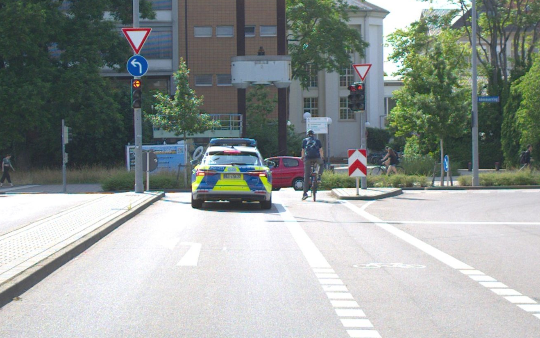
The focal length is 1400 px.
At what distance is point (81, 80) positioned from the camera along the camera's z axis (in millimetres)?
77812

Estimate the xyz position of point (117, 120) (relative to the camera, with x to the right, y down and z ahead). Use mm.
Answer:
(-8631, -2713, 79417)

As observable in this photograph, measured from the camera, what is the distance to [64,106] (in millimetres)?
77608

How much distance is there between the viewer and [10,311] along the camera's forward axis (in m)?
12.4

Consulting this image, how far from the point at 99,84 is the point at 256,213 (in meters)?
48.7

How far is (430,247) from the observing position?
69.2ft

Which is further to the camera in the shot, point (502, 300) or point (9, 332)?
point (502, 300)

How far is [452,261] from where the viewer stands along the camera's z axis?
18.7 meters

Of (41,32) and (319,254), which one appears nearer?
(319,254)

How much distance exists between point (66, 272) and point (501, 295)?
198 inches

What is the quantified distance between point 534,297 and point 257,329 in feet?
13.2

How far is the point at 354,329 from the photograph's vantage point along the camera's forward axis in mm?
11886

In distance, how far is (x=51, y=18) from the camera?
76.3 metres

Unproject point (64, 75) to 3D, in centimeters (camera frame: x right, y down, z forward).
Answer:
(-1147, -518, 7823)

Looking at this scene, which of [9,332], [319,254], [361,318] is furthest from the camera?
[319,254]

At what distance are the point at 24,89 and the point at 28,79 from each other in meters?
1.26

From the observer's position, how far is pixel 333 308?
13.3 metres

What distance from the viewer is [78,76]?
77.7 m

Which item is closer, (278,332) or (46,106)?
(278,332)

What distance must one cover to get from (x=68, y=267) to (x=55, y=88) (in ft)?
200

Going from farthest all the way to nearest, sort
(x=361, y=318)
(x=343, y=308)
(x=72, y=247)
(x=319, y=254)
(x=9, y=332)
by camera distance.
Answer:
(x=319, y=254) → (x=72, y=247) → (x=343, y=308) → (x=361, y=318) → (x=9, y=332)

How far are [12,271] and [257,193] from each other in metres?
17.0

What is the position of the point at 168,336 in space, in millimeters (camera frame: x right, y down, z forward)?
(-806, 1321, 11133)
